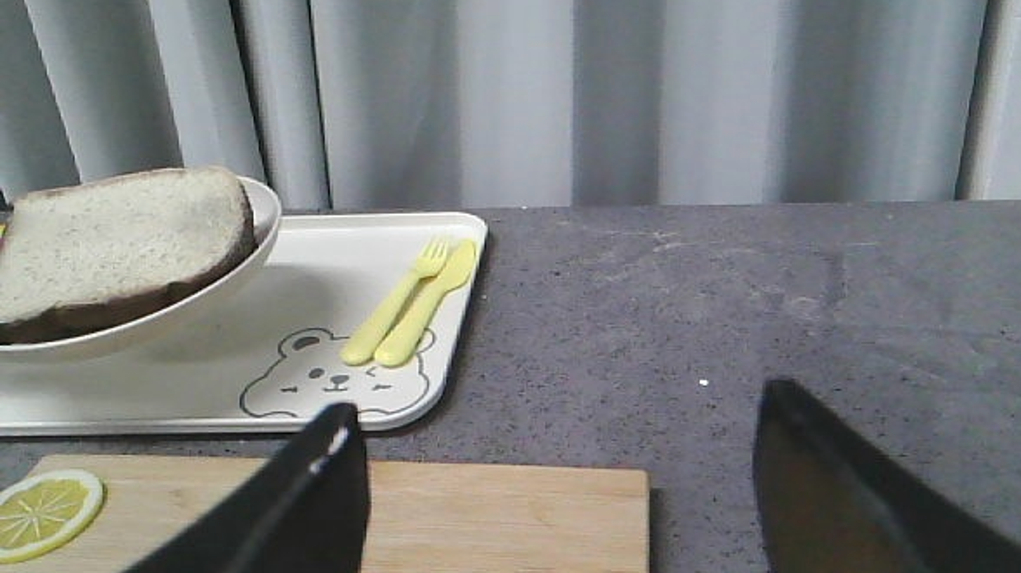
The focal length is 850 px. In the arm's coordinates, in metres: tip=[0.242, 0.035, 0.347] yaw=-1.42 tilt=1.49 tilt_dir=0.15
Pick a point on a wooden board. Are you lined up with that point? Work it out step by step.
Wooden board: pixel (488, 556)
Going straight down, the gripper lands: below the picture
Error right in the picture ≈ -0.053 m
Error up in the picture ≈ 0.190 m
Picture right, in the arm's axes = (cos(yaw), sin(yaw)) = (cos(-1.42), sin(-1.42)) = (0.150, -0.989)
Picture up, in the arm's axes = (-sin(yaw), cos(yaw)) = (0.989, 0.150)
Move = error right × picture right + error up × picture up = -0.053 × (0.150, -0.989) + 0.190 × (0.989, 0.150) = (0.180, 0.081) m
Goal = tip + move = (0.242, 0.035) + (0.180, 0.081) = (0.422, 0.116) m
Length of the move = √(0.180² + 0.081²) = 0.197 m
Lined up (within 0.02 m)? 0.197 ≥ 0.02, so no
